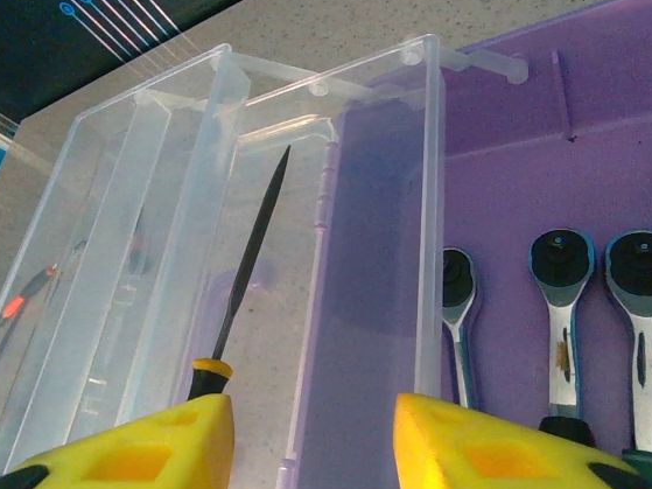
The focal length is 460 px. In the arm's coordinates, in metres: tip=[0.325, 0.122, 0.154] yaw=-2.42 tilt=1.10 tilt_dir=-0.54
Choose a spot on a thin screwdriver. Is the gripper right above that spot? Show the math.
Thin screwdriver: pixel (245, 273)
Going straight down, the gripper lands at: (481, 475)
Offset right in the image ≈ -0.071 m
Offset up in the image ≈ 0.081 m
Image right, in the arm's axes = (cos(yaw), sin(yaw)) = (cos(-2.42), sin(-2.42)) = (-0.751, -0.661)
Image up, in the arm's axes = (-sin(yaw), cos(yaw)) = (0.661, -0.751)
Move = offset right × image right + offset up × image up = -0.071 × (-0.751, -0.661) + 0.081 × (0.661, -0.751) = (0.107, -0.014) m
New position = tip + move = (0.325, 0.122) + (0.107, -0.014) = (0.432, 0.108) m
Length of the move = √(0.107² + (-0.014)²) = 0.108 m
Lined up (within 0.02 m)? 0.108 ≥ 0.02, so no
